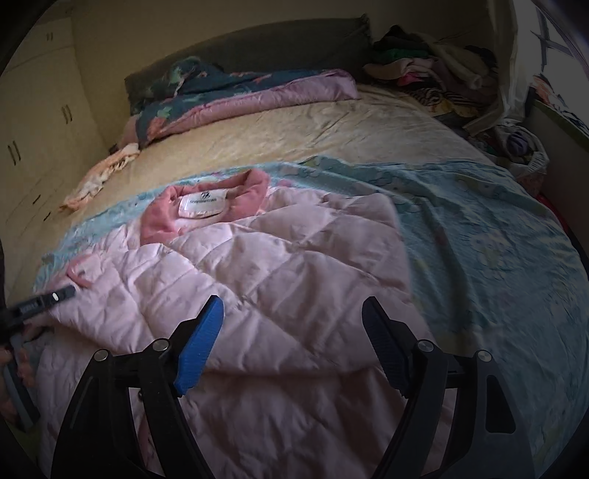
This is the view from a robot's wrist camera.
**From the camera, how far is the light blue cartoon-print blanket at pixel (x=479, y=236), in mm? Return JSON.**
{"estimate_mm": 244}

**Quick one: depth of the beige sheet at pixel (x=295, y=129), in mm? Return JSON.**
{"estimate_mm": 644}

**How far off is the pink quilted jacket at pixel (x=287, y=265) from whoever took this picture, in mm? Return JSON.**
{"estimate_mm": 205}

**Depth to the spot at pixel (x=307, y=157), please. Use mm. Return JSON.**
{"estimate_mm": 471}

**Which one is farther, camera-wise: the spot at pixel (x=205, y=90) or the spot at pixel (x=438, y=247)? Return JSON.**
{"estimate": "spot at pixel (x=205, y=90)"}

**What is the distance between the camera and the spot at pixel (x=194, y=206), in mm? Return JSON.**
{"estimate_mm": 353}

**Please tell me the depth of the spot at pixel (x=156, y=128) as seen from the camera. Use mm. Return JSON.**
{"estimate_mm": 929}

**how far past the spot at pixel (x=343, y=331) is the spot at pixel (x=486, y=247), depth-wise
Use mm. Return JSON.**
{"estimate_mm": 72}

